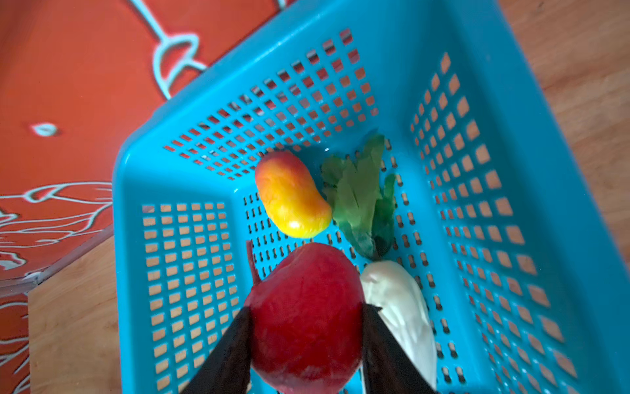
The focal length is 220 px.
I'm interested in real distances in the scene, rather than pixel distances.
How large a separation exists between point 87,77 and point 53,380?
0.61m

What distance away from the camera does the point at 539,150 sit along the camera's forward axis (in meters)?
0.08

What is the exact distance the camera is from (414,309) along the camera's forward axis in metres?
0.14

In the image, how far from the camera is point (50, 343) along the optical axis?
1.503 ft

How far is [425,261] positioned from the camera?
0.17 meters

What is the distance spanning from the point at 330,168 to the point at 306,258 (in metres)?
0.12

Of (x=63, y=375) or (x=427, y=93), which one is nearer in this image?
(x=427, y=93)

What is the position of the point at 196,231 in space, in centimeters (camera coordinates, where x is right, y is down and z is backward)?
(-11.2, 3.9, -22.3)

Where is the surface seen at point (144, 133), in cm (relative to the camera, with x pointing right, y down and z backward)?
(-12.6, -4.1, -17.1)

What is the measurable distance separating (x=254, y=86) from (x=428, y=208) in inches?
5.90

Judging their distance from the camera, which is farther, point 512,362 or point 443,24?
point 512,362

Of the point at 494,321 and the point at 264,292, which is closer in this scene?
the point at 264,292

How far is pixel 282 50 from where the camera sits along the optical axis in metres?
0.13

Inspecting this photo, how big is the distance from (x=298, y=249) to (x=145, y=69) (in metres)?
0.19

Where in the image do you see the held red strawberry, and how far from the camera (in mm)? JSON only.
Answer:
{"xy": [304, 273], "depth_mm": 92}

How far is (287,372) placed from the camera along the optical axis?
0.08 metres

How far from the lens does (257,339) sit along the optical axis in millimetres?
83

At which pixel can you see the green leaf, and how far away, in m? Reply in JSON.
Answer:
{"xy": [361, 194], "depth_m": 0.174}

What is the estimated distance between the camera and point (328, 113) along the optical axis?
17.4 centimetres
